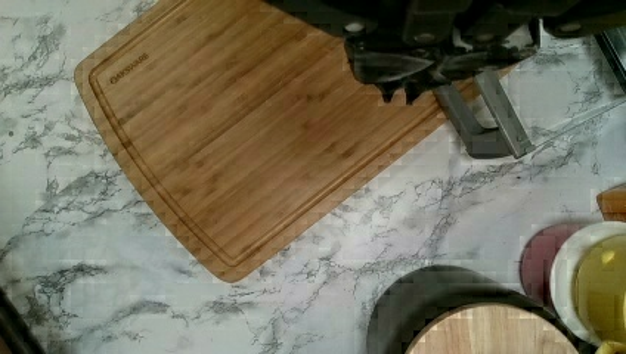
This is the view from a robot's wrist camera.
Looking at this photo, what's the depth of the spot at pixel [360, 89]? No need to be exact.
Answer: 19 inches
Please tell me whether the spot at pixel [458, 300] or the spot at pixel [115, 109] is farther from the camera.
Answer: the spot at pixel [115, 109]
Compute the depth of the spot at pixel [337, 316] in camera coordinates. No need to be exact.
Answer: 19 inches
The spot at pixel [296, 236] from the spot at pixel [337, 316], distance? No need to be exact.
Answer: 4 inches
